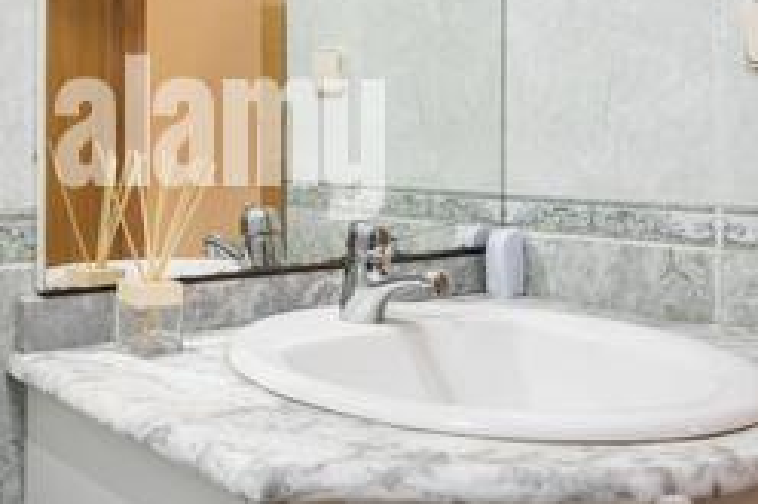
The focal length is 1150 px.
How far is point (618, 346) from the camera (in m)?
1.450
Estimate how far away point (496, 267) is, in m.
1.810
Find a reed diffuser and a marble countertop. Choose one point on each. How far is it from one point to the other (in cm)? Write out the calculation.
Reed diffuser: pixel (154, 264), depth ≈ 149.3 cm
Marble countertop: pixel (423, 459), depth ≈ 102.7 cm
Offset in the image plane ≈ 30.1 cm
Depth offset = 149.3 − 102.7 = 46.6 cm
Straight-line distance = √(offset in the image plane² + depth offset²) = √(30.1² + 46.6²) = 55.5 cm
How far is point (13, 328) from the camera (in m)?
1.426
